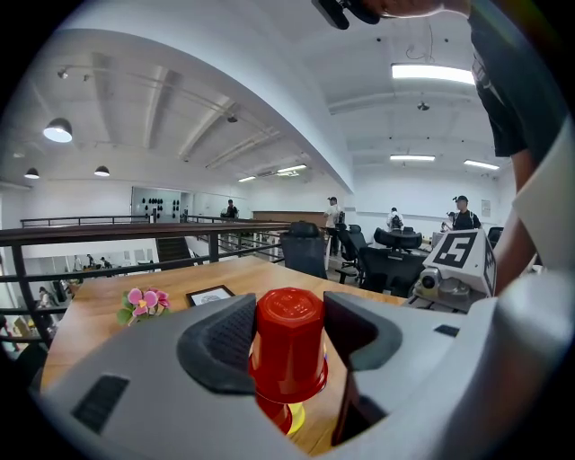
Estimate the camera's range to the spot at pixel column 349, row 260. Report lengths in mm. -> 2518
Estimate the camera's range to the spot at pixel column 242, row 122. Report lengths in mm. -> 2791
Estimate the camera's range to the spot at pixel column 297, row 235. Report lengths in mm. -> 1430
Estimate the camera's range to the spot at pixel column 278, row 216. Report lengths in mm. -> 5684
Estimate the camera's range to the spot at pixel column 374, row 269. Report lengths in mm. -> 966
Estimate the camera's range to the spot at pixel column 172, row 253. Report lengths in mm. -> 3393
